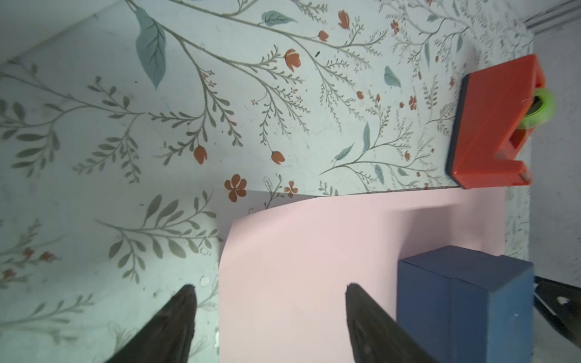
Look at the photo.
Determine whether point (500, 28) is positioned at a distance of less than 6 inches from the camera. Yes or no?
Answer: no
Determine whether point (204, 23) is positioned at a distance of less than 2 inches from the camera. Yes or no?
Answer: no
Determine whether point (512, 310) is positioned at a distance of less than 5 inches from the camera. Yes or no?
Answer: no
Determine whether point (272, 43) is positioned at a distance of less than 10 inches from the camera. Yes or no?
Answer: yes
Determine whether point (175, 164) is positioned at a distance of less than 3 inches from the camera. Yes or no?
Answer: no
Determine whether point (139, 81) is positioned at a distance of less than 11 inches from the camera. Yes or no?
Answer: yes
